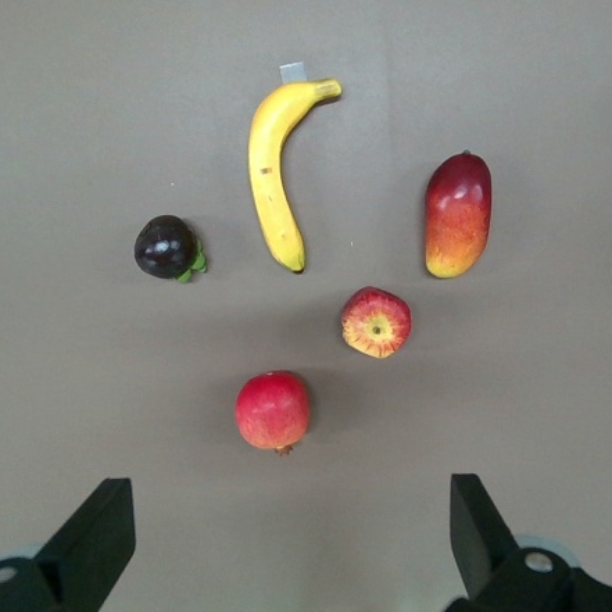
Prompt: Imagine wiping the image blank with a sideways stroke beginning at the left border. Does the dark fruit seen at x=165, y=247 vanish ahead of the centre point?
Response: yes

Prompt: Drawing a vertical line through the red apple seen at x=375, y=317, how many of the dark fruit seen at x=165, y=247 and the red apple lie strictly to its right in the picture: one or none?
Response: none

